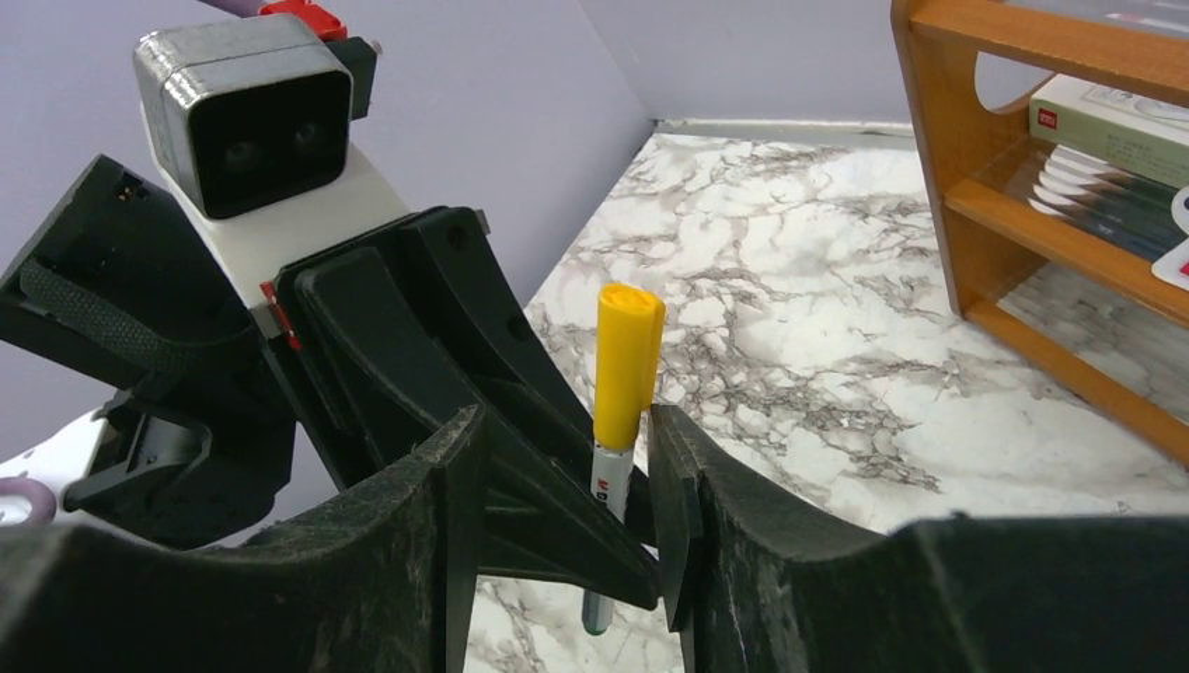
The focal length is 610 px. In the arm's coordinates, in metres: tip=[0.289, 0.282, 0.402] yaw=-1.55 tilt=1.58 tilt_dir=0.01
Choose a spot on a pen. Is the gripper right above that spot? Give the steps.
Pen: pixel (630, 307)
Where the gripper would land: below the image
Error right in the image ~ 0.030 m
Error up in the image ~ 0.001 m
Image right, in the arm's axes = (cos(yaw), sin(yaw)) = (cos(-1.55), sin(-1.55)) = (0.021, -1.000)
Image up, in the arm's axes = (-sin(yaw), cos(yaw)) = (1.000, 0.021)
Move = error right * image right + error up * image up = 0.030 * (0.021, -1.000) + 0.001 * (1.000, 0.021) = (0.002, -0.030) m
Target = tip + move = (0.289, 0.282) + (0.002, -0.030) = (0.291, 0.252) m
Distance to move = sqrt(0.002**2 + (-0.030)**2) = 0.030 m
Lined up (within 0.02 m)? 0.030 >= 0.02, so no
